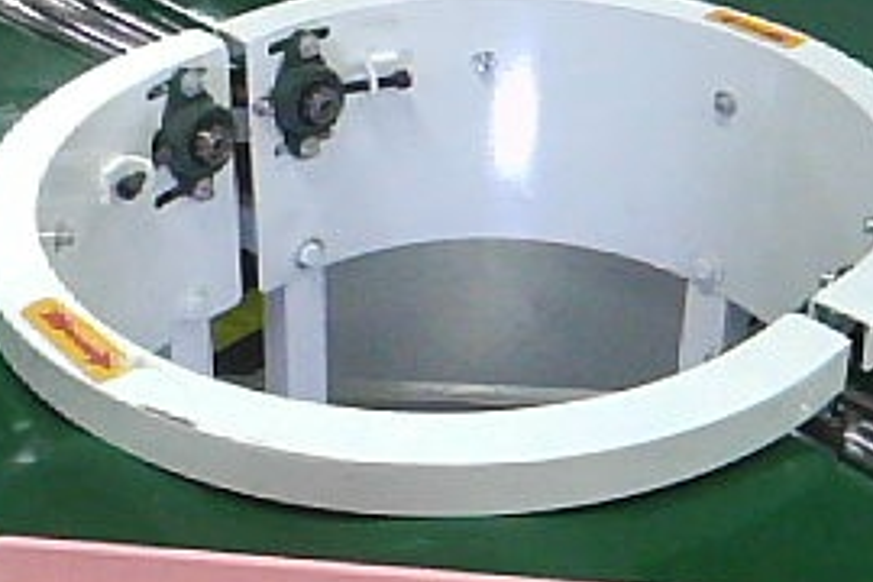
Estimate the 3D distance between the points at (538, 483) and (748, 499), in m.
0.113
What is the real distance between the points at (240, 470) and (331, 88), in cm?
51.9
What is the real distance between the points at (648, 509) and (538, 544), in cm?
6.2
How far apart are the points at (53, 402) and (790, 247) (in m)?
0.602
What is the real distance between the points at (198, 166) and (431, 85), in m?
0.225
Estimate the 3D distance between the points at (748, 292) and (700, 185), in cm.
9.3
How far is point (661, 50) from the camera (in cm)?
125.0
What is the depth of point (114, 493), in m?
0.791
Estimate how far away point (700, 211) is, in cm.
128.3
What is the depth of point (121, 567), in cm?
61.2
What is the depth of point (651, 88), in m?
1.271
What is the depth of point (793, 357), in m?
0.832
